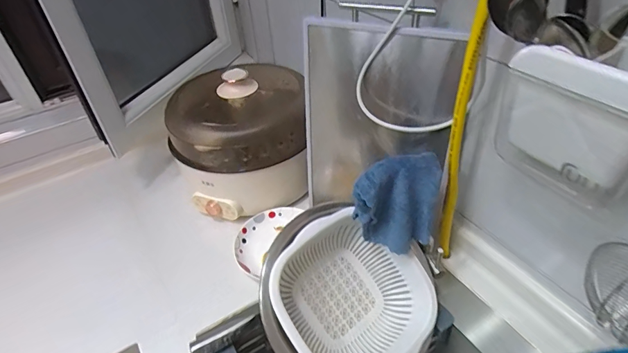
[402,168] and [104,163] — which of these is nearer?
[402,168]

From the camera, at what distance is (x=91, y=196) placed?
1.07 meters

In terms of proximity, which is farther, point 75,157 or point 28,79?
point 28,79

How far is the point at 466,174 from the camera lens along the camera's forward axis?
0.67m

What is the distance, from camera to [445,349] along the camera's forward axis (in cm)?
72.2

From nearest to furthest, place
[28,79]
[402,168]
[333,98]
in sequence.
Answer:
[402,168], [333,98], [28,79]

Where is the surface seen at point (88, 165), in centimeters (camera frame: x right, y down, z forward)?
(-60.2, -3.1, 102.8)

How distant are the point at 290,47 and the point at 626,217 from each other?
34.54 inches

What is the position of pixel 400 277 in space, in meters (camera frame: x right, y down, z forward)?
(0.153, 0.177, 0.677)

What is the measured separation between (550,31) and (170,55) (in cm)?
111.2

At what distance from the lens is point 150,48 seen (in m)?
1.13

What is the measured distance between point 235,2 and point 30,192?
2.468 feet

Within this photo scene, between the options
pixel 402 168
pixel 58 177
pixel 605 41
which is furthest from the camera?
pixel 58 177

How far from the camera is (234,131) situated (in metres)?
0.76

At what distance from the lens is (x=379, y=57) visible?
600mm

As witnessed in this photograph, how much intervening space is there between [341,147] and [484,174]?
0.39m

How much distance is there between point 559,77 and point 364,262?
0.43 meters

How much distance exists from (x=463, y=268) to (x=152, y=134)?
0.84 m

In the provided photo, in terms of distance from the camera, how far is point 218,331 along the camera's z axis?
2.063 feet

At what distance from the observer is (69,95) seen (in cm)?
106.7

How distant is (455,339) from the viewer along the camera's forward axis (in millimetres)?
722

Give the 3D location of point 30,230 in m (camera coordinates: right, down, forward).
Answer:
(-0.775, 0.147, 1.054)
